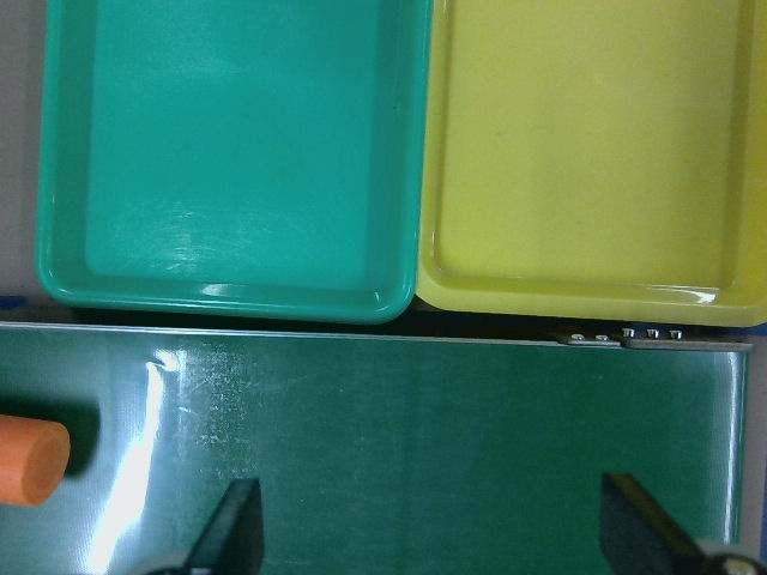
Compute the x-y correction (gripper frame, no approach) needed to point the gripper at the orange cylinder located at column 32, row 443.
left 200 millimeters, down 40 millimeters
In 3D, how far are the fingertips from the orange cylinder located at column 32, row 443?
242 millimeters
